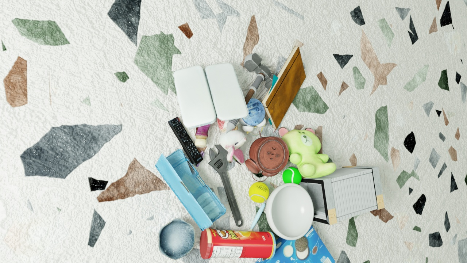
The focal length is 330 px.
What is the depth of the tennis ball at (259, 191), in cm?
106.6
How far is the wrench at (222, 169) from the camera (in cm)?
104.8
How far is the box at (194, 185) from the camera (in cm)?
91.6
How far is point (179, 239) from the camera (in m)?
0.92
